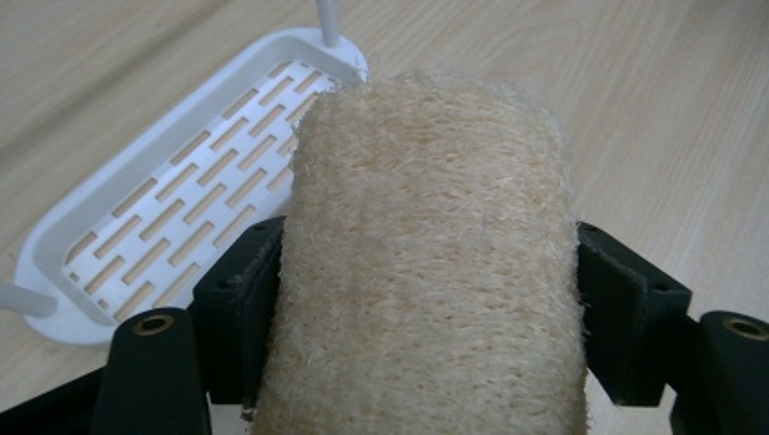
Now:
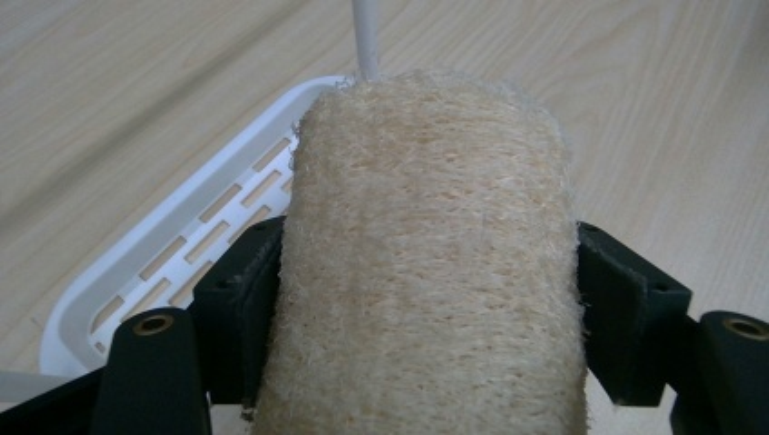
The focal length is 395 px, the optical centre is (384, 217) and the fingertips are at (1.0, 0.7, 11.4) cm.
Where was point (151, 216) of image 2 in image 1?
[121, 156]
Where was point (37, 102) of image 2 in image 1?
[12, 60]
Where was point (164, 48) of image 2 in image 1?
[138, 9]
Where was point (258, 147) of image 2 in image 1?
[227, 97]
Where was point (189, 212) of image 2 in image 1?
[159, 156]
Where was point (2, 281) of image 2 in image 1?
out of view
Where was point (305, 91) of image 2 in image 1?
[271, 42]
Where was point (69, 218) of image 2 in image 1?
[45, 165]
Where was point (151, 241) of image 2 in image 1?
[122, 180]
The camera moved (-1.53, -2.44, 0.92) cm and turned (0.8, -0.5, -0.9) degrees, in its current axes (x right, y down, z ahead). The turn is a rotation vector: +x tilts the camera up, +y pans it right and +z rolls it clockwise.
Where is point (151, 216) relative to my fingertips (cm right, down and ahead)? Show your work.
In image 1: (121, 156)
Lens distortion: small
With the camera's turn undone = (121, 156) rotated by (-0.8, 0.5, 0.9) degrees = (127, 158)
Parallax in y = 158 − 216 = -58 px
Pixels from centre = 158 − 217 = -59 px
Depth = (focal length × move down − pixels from centre × move ahead) ÷ parallax = (395 × (-2.44) − (-59) × 0.92) ÷ (-58) = (-963.8 − (-54.28)) ÷ (-58) = -909.52 ÷ (-58) = 15.7 cm
Right of the camera ≈ -9.4 cm
Down from the camera ≈ -0.1 cm
Offset = (right, down, depth) − fingertips = (-9.4, -0.1, 15.7) − (1.0, 0.7, 11.4) = (-10.4, -0.8, 4.3) cm
Between the fingers? no
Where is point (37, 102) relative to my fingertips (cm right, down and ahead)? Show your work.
In image 1: (12, 60)
Lens distortion: small
With the camera's turn undone = (12, 60) rotated by (-0.8, 0.5, 0.9) degrees = (23, 62)
Parallax in y = 62 − 102 = -40 px
Pixels from centre = 62 − 217 = -155 px
Depth = (focal length × move down − pixels from centre × move ahead) ÷ parallax = (395 × (-2.44) − (-155) × 0.92) ÷ (-40) = (-963.8 − (-142.6)) ÷ (-40) = -821.2 ÷ (-40) = 20.5 cm
Right of the camera ≈ -18.2 cm
Down from the camera ≈ -6.1 cm
Offset = (right, down, depth) − fingertips = (-18.2, -6.1, 20.5) − (1.0, 0.7, 11.4) = (-19.2, -6.8, 9.1) cm
Between the fingers? no
